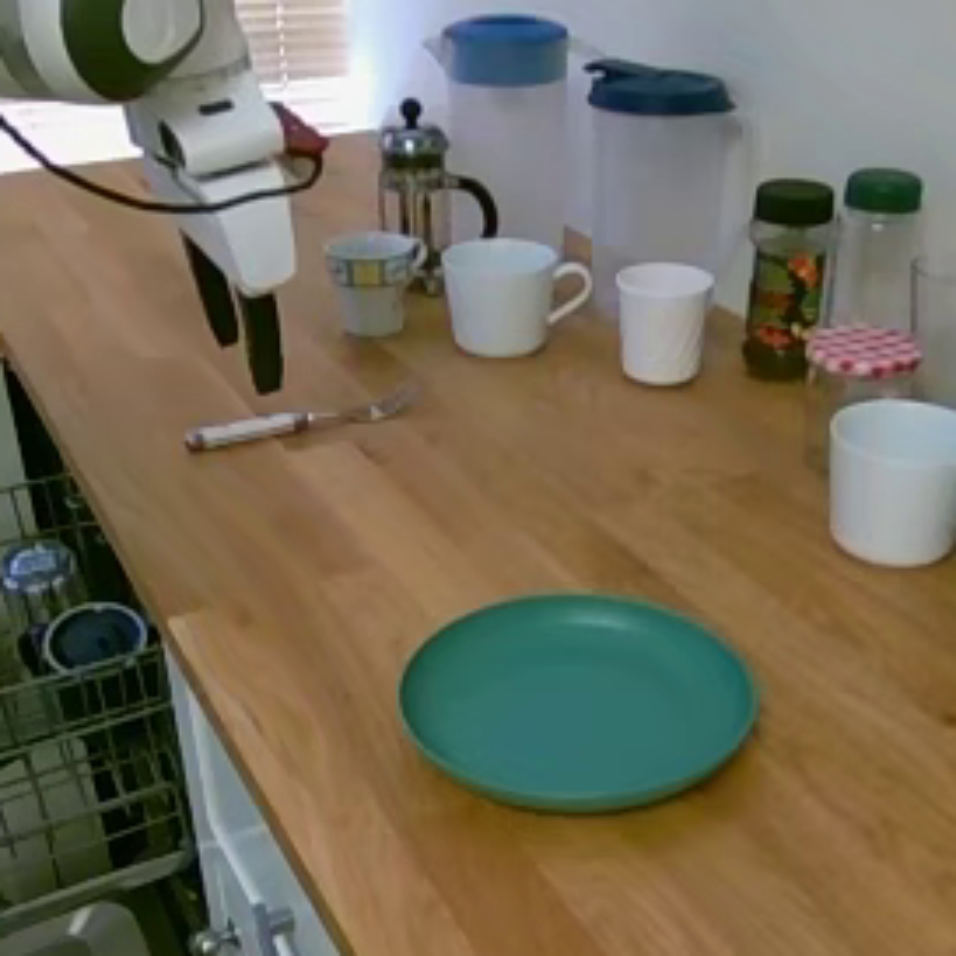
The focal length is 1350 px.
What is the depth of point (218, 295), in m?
1.004
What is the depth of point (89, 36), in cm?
72.4
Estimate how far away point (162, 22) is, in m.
0.757
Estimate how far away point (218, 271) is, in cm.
99.3
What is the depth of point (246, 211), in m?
0.837
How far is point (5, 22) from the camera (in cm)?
72.9
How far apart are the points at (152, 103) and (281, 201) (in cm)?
9.7
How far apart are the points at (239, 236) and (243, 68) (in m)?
0.110
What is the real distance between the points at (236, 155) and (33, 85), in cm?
12.1
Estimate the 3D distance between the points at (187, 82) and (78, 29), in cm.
11.4
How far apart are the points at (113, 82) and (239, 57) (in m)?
0.127
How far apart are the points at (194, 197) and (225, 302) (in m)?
0.123
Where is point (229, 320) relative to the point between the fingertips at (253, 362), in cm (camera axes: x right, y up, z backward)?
-2.2, 3.5, -1.6
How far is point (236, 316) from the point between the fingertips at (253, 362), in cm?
4.5
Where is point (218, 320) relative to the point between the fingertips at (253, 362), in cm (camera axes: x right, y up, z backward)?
-2.9, 3.4, -1.2
